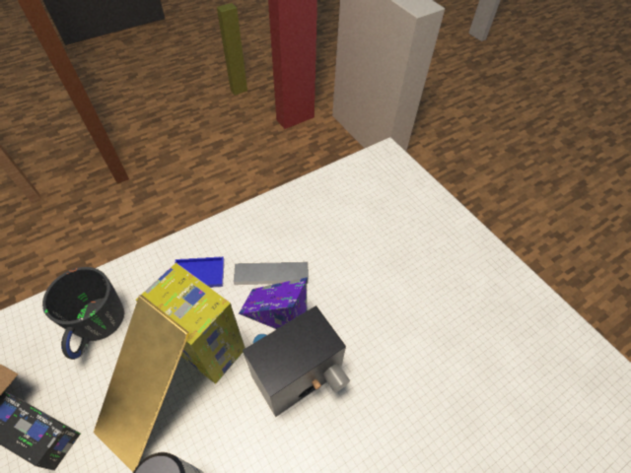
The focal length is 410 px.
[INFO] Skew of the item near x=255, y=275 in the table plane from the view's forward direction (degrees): 86°
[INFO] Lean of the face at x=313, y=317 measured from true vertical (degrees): 90°
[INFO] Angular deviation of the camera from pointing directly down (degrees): 35°
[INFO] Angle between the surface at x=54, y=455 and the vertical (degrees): 0°
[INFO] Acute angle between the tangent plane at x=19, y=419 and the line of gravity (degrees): 90°
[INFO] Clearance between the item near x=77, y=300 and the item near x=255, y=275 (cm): 16.4 cm
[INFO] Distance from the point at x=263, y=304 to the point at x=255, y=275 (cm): 7.9 cm
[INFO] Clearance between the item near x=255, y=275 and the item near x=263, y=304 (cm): 0.7 cm
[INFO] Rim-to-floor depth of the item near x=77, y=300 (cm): 7.5 cm
